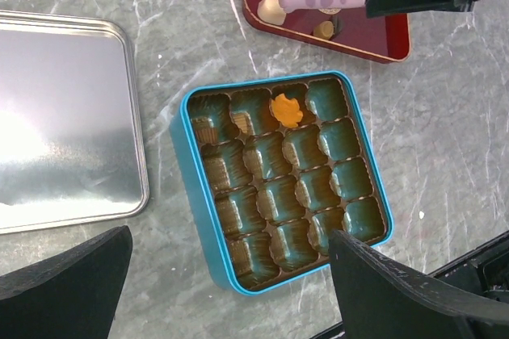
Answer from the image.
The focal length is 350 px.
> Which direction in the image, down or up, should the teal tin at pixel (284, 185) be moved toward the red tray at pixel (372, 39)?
Up.
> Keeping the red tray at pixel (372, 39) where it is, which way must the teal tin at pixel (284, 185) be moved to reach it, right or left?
Right.
